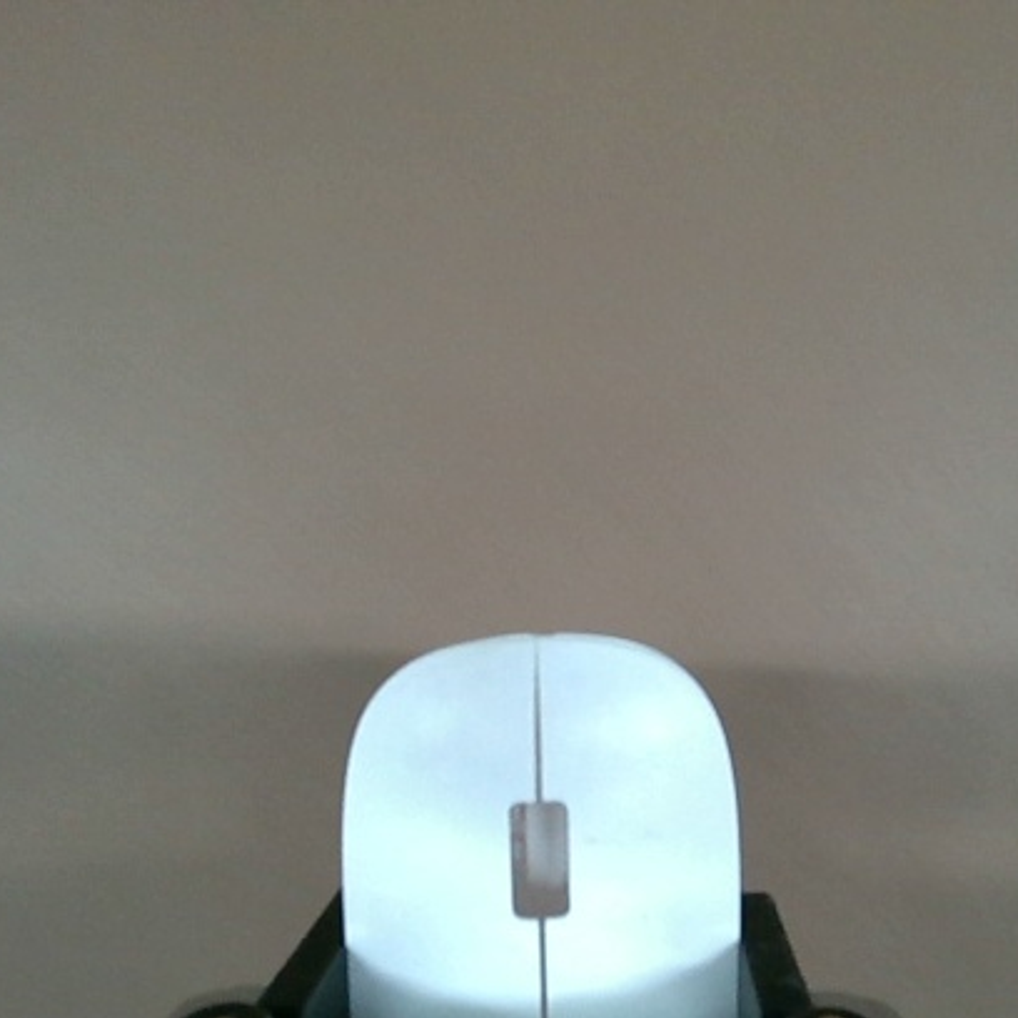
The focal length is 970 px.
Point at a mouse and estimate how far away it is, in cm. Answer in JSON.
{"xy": [542, 804], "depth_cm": 13.1}
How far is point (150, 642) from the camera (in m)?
0.21
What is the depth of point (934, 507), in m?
0.22
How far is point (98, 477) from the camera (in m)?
0.21
